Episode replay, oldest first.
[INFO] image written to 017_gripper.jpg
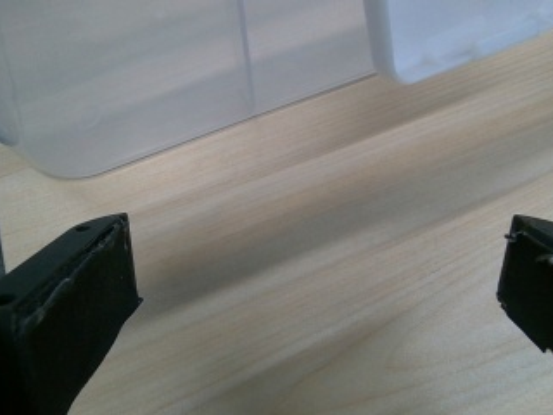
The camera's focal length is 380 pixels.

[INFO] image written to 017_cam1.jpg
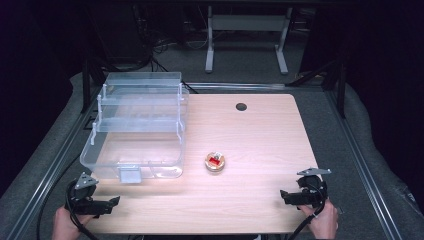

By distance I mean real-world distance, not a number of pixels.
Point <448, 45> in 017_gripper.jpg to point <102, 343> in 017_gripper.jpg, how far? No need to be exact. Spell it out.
Eleven centimetres.
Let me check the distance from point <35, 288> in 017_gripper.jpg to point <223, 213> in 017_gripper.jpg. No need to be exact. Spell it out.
Nine centimetres.
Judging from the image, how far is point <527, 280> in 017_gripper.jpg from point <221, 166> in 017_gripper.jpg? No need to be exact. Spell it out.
Eleven centimetres.
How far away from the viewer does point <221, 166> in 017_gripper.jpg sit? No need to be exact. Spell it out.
Fifteen centimetres.
